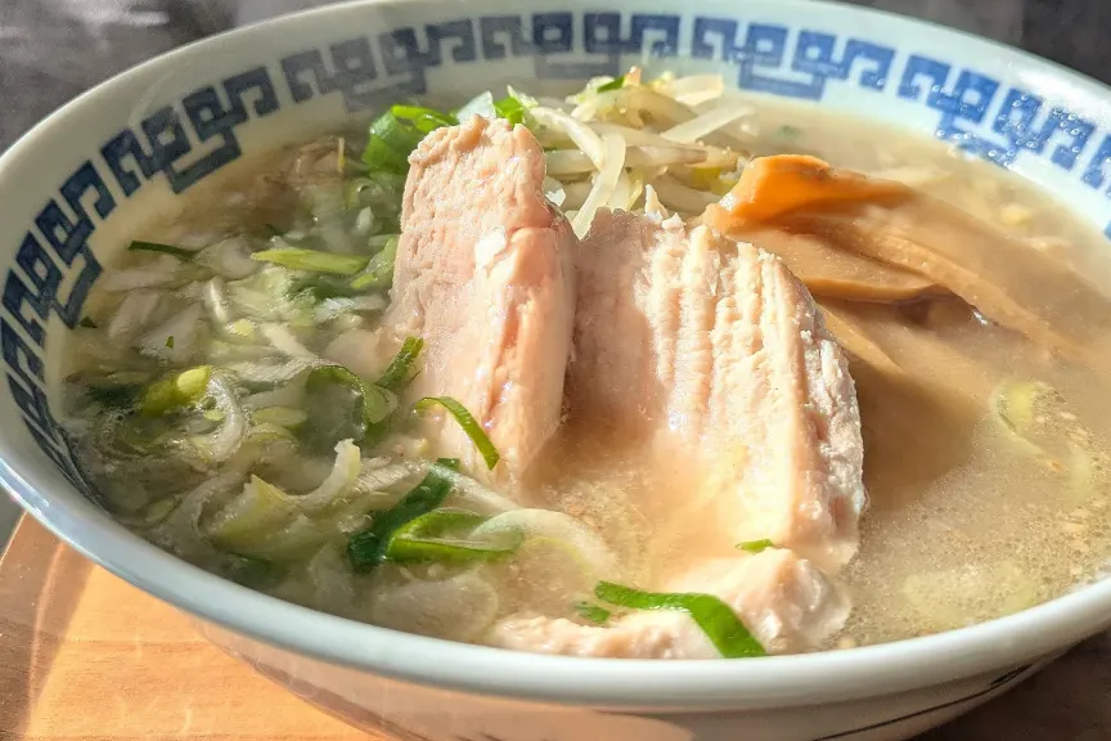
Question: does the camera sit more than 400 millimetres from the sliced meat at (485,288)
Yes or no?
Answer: no

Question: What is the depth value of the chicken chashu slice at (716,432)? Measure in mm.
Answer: 265 millimetres

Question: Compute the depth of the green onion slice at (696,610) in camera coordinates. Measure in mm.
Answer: 229 millimetres

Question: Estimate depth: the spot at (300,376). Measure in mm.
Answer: 289 millimetres

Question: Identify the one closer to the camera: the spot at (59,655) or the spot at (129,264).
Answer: the spot at (59,655)

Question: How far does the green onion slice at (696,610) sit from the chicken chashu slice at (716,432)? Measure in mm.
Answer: 41 millimetres

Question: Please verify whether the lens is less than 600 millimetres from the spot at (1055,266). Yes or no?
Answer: yes

